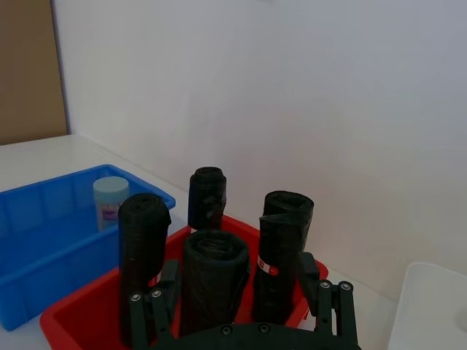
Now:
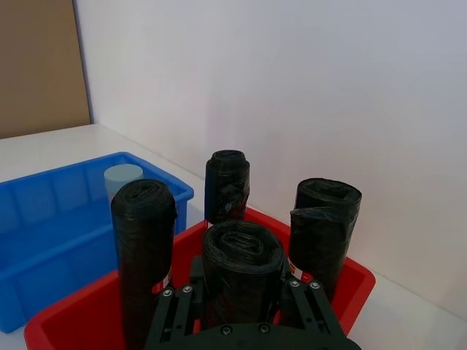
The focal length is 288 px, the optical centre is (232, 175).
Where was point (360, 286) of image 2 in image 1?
hidden
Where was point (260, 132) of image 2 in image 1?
[233, 148]
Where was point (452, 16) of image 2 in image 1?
[380, 66]
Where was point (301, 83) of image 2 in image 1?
[269, 108]
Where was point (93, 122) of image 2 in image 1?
[69, 132]
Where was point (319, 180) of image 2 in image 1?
[282, 192]
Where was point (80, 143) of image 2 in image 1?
[59, 153]
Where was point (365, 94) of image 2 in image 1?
[321, 120]
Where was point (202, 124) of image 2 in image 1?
[181, 139]
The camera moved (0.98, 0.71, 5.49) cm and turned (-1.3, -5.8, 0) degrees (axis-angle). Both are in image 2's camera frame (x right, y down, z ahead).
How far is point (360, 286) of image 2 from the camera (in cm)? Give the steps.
In image 1: hidden, so can't triangulate
Depth by eye ≈ 25.6 cm
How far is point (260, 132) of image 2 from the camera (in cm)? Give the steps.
In image 1: (233, 148)
Lens distortion: small
With the camera's turn undone = (233, 148) rotated by (1.3, 5.8, 0) degrees = (262, 141)
Disparity in y = 141 − 132 = 9 px, too small to triangulate
Depth by eye ≈ 42.9 cm
